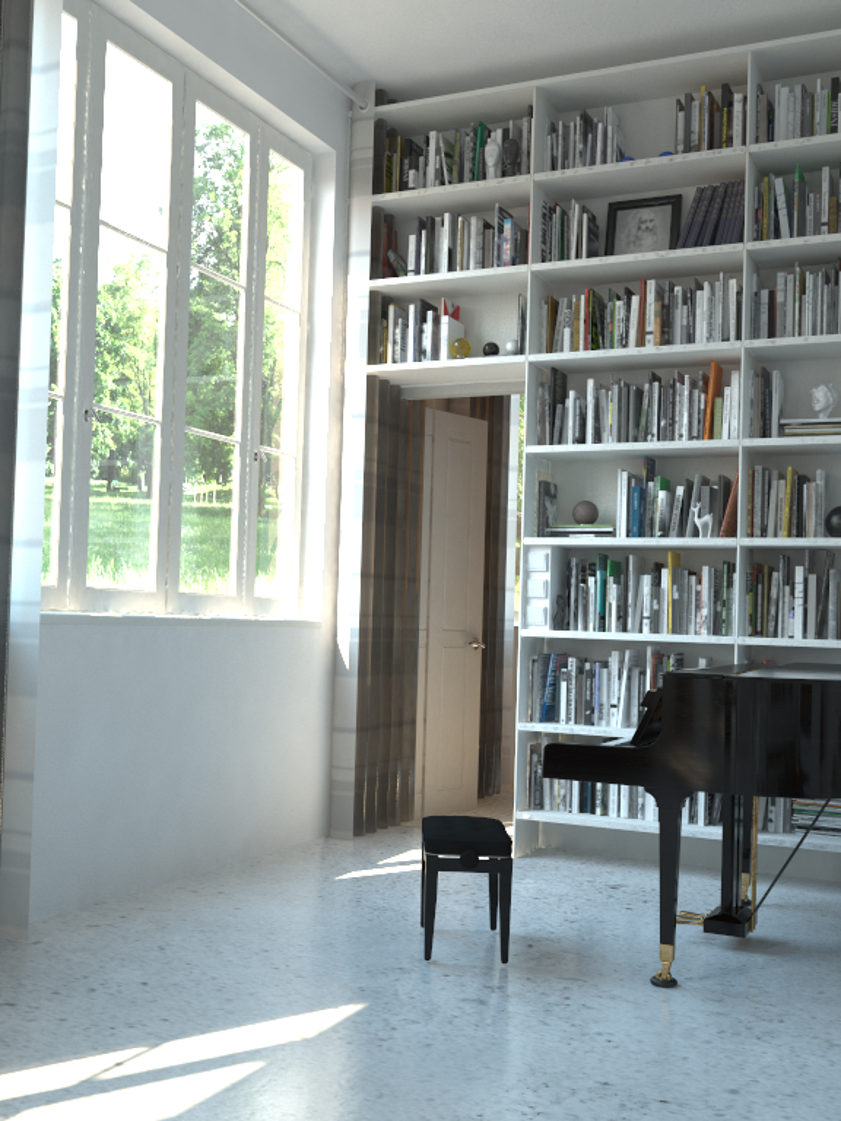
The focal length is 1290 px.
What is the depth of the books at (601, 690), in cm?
519.4
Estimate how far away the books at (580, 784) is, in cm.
522.7
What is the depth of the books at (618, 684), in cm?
519.0
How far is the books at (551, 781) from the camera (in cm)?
529.1
